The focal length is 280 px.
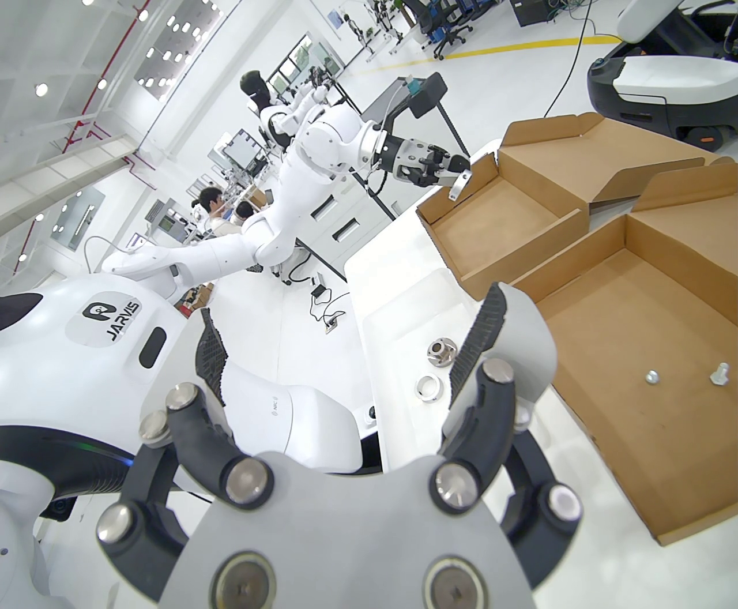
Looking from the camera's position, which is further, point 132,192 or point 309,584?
point 132,192

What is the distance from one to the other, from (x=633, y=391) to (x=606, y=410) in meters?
0.04

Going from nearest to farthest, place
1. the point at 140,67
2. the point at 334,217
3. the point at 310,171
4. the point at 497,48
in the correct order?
1. the point at 310,171
2. the point at 334,217
3. the point at 497,48
4. the point at 140,67

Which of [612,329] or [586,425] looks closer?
[586,425]

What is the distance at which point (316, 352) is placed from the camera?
2281 mm

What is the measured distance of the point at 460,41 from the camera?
3673 mm

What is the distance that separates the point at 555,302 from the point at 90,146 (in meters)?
7.31

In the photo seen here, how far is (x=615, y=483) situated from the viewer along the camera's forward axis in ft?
0.88

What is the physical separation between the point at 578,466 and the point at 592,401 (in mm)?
79

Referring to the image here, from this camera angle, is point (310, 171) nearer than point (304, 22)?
Yes

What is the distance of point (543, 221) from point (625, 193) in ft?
0.44

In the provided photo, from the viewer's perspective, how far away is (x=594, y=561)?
0.24m

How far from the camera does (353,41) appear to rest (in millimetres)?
4361

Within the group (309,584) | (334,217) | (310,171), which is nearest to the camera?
(309,584)

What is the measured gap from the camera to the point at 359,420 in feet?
3.34

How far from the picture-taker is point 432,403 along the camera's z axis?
1.539ft

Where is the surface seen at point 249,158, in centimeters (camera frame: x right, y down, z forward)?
(-163.6, -209.9, 423.3)

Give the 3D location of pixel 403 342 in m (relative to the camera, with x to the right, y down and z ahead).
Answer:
(0.100, 0.102, 0.590)

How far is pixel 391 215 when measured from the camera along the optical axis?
1.06 metres

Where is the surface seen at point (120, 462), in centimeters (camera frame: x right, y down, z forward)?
(-27.8, 19.9, 31.6)

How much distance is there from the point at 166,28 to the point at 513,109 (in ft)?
18.56

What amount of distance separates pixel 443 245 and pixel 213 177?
5.72 meters

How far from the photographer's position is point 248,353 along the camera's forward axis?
3277mm
